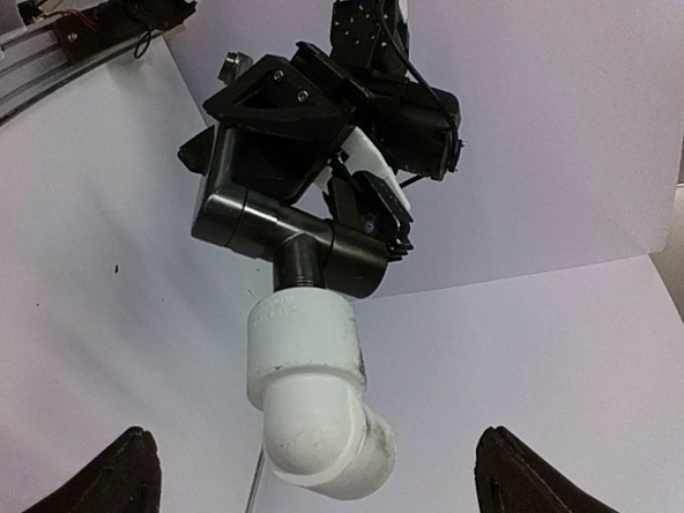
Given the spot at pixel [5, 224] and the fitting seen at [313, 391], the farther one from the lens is the spot at pixel [5, 224].
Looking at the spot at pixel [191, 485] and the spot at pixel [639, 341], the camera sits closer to the spot at pixel [191, 485].
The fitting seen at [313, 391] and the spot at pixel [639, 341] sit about 87 cm from each other.
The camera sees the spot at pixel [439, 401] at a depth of 75 cm.
